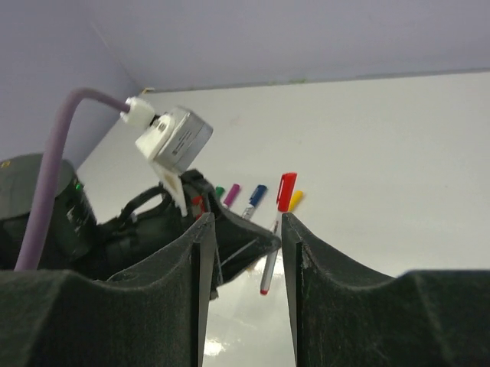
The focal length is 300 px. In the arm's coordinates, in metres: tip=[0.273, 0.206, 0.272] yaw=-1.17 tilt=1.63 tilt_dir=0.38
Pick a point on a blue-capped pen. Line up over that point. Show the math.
Blue-capped pen: pixel (259, 193)
Spot straight below the gripper: (328, 348)
Gap right in the picture ~ -0.069 m
Gap up in the picture ~ 0.231 m
Picture right, in the arm's axes = (cos(yaw), sin(yaw)) = (cos(-1.17), sin(-1.17)) = (0.390, -0.921)
Picture up, in the arm's axes = (-sin(yaw), cos(yaw)) = (0.921, 0.390)
Move = gap right * picture right + gap up * picture up = -0.069 * (0.390, -0.921) + 0.231 * (0.921, 0.390) = (0.186, 0.154) m
Target = tip + move = (0.273, 0.206) + (0.186, 0.154) = (0.459, 0.360) m
Length of the move = sqrt(0.186**2 + 0.154**2) = 0.241 m
Lined up already (within 0.02 m)? 0.241 >= 0.02, so no
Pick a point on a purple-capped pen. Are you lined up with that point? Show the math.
Purple-capped pen: pixel (230, 198)
Spot straight below the gripper: (328, 348)
Gap right in the picture ~ -0.119 m
Gap up in the picture ~ 0.236 m
Picture right, in the arm's axes = (cos(yaw), sin(yaw)) = (cos(-1.17), sin(-1.17)) = (0.390, -0.921)
Picture up, in the arm's axes = (-sin(yaw), cos(yaw)) = (0.921, 0.390)
Move = gap right * picture right + gap up * picture up = -0.119 * (0.390, -0.921) + 0.236 * (0.921, 0.390) = (0.171, 0.202) m
Target = tip + move = (0.273, 0.206) + (0.171, 0.202) = (0.444, 0.408) m
Length of the move = sqrt(0.171**2 + 0.202**2) = 0.265 m
Lined up (within 0.02 m)? 0.265 >= 0.02, so no
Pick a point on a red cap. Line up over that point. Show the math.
Red cap: pixel (288, 180)
Spot straight below the gripper: (328, 348)
Gap right in the picture ~ 0.004 m
Gap up in the picture ~ 0.121 m
Picture right, in the arm's axes = (cos(yaw), sin(yaw)) = (cos(-1.17), sin(-1.17)) = (0.390, -0.921)
Picture up, in the arm's axes = (-sin(yaw), cos(yaw)) = (0.921, 0.390)
Move = gap right * picture right + gap up * picture up = 0.004 * (0.390, -0.921) + 0.121 * (0.921, 0.390) = (0.113, 0.044) m
Target = tip + move = (0.273, 0.206) + (0.113, 0.044) = (0.386, 0.250) m
Length of the move = sqrt(0.113**2 + 0.044**2) = 0.121 m
Lined up already (within 0.02 m)? 0.121 >= 0.02, so no
